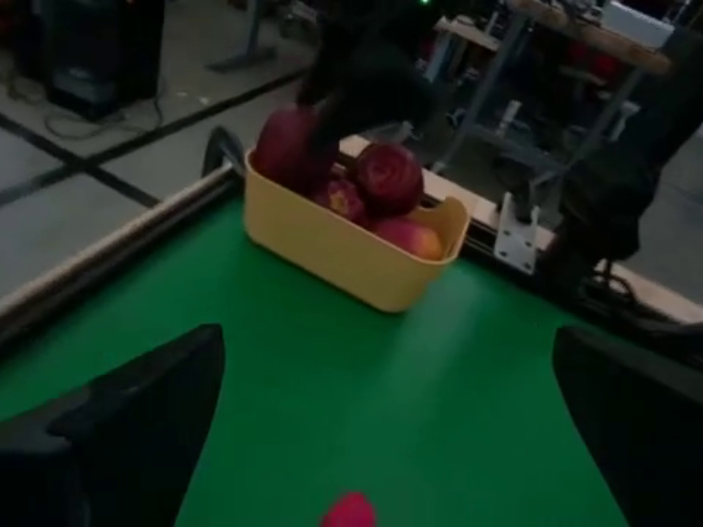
Out of the point at (580, 217) and the point at (72, 242), which is closer in? Reply in plain English.
In the comparison between the point at (580, 217) and the point at (72, 242), the closer to the camera is the point at (580, 217).
Distance between the point at (580, 217) and the point at (580, 385) please
Reply in plain English.
The 3D distance between the point at (580, 217) and the point at (580, 385) comes to 44.1 centimeters.
Estimate depth: the point at (302, 458). Reply in plain English.
As far as I can tell, the point at (302, 458) is 30.8 centimeters from the camera.
Is the point at (564, 294) out past 30 centimeters from the camera? Write 1 for yes and 0 for no.
1
What depth would a depth sensor at the camera report for the point at (352, 314)? Reply in plain English.
Relative to the camera, the point at (352, 314) sits at a depth of 42.7 centimeters.
